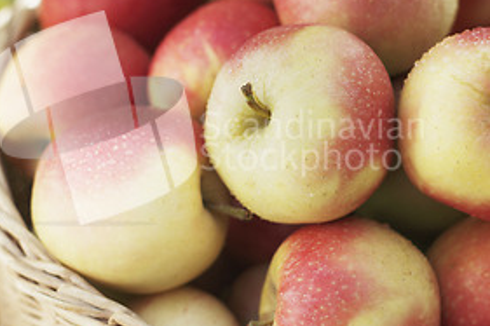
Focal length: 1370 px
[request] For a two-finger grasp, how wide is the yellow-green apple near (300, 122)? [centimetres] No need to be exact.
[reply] I'd estimate 8 centimetres.
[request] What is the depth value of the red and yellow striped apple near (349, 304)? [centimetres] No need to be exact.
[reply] The depth is 51 centimetres.
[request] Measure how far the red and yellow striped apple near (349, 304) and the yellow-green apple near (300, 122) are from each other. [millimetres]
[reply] I get 70 millimetres.
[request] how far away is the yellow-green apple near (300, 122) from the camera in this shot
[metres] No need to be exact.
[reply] Somewhere near 0.51 metres.
